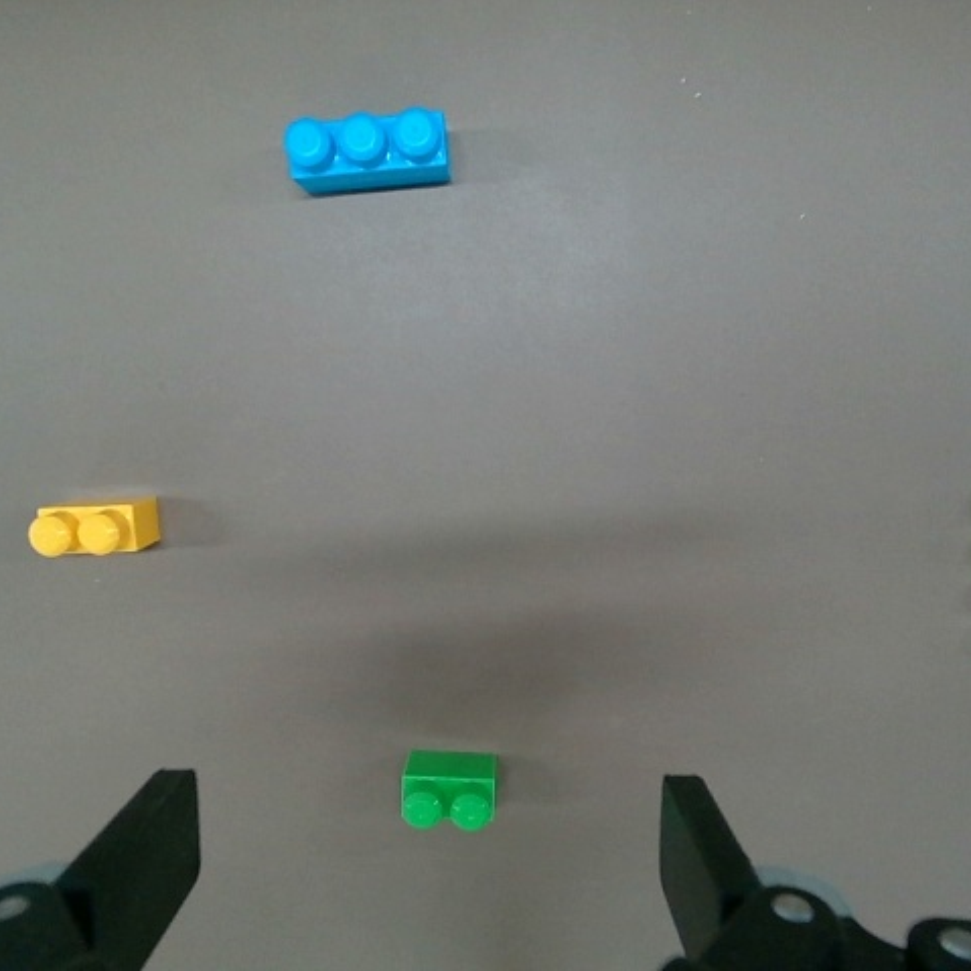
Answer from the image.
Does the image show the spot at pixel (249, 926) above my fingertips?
No.
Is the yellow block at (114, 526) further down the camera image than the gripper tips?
No.
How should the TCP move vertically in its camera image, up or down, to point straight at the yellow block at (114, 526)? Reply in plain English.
Nudge it up.
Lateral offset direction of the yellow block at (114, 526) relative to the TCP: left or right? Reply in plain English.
Left, as far as I can tell.
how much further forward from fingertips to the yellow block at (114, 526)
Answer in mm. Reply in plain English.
The yellow block at (114, 526): 329 millimetres.
